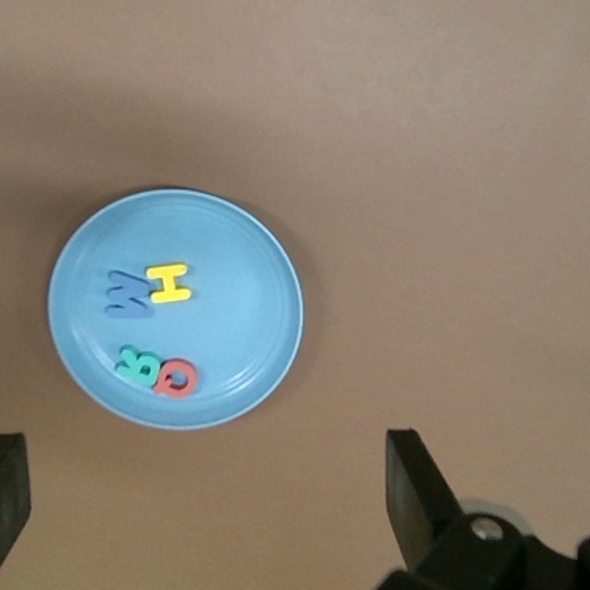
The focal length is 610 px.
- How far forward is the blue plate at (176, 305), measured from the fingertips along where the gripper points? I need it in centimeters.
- Approximately 32.2 cm.
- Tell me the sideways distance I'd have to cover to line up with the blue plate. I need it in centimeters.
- Around 4.4 cm left.
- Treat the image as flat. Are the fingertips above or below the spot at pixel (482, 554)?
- In the image, the fingertips are above the spot at pixel (482, 554).
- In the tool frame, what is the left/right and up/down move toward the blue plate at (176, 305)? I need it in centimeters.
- You'd move 4.4 cm left and 4.8 cm down.
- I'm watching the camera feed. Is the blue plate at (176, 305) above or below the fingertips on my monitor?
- The blue plate at (176, 305) appears above the fingertips in the photo.
